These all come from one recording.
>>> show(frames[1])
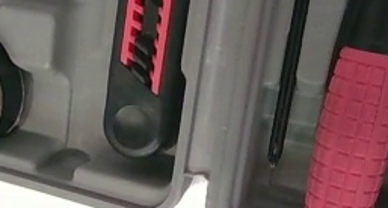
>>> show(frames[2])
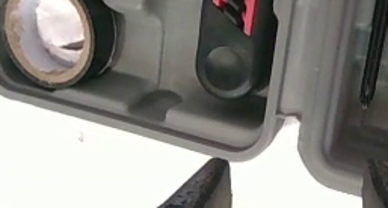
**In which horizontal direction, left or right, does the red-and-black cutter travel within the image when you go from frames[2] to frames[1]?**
left

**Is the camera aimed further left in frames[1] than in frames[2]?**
no

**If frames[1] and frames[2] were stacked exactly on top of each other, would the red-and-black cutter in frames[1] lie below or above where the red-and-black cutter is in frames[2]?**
below

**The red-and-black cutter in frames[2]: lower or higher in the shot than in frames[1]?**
higher

